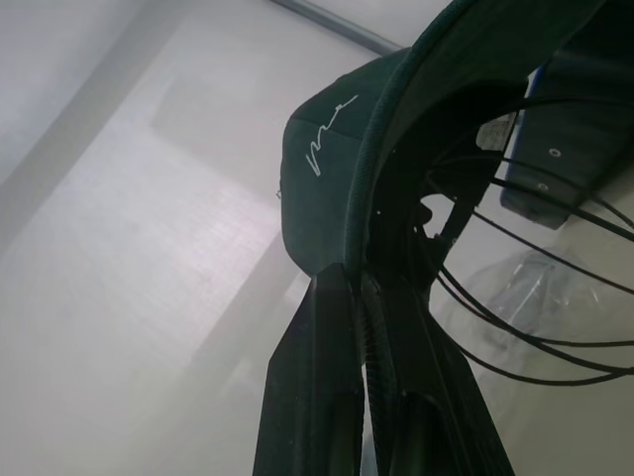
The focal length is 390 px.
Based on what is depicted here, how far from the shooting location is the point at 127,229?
29.98 inches

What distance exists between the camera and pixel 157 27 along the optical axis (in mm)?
826

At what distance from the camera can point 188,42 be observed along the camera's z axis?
2.692ft

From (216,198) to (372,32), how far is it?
486mm

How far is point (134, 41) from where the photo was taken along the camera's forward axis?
82.2 centimetres

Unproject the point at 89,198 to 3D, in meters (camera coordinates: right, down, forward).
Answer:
(-0.457, -0.083, 0.776)

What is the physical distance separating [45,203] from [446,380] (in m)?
0.922

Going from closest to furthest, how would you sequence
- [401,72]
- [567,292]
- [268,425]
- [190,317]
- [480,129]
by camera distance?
[268,425] → [401,72] → [480,129] → [567,292] → [190,317]

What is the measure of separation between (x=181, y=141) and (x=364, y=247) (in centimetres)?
77.8

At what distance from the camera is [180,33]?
2.700 ft

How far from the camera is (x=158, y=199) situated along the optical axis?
30.34 inches

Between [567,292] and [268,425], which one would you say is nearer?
[268,425]

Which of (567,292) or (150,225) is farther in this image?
(150,225)

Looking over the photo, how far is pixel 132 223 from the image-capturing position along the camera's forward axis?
76.3 centimetres

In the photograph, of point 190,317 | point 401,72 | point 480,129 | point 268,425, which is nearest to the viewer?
point 268,425

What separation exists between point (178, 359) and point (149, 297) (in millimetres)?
130

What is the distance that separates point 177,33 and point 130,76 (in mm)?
137

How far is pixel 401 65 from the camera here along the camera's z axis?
0.087 m

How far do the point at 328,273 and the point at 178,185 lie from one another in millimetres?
750

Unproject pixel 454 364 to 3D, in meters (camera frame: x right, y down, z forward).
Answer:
(0.023, 0.021, 0.067)

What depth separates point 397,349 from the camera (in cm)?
6.7

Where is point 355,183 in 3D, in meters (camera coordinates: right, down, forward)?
(0.009, -0.013, 0.093)

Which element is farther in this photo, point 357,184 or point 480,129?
point 480,129
